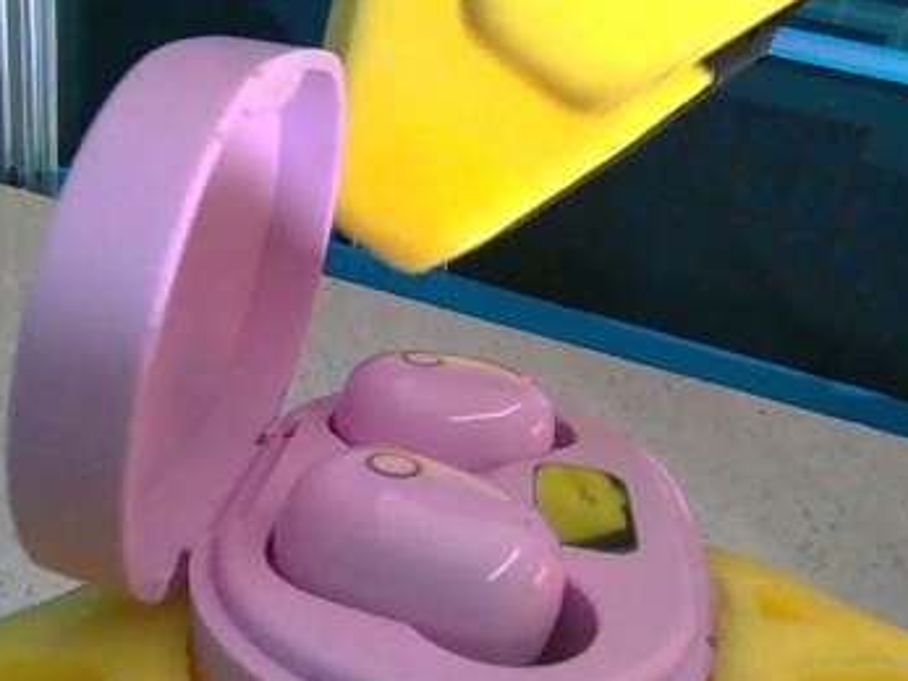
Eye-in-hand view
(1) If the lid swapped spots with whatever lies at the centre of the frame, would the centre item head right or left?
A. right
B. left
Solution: B
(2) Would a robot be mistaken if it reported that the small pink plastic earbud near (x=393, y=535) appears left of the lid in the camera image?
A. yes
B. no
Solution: A
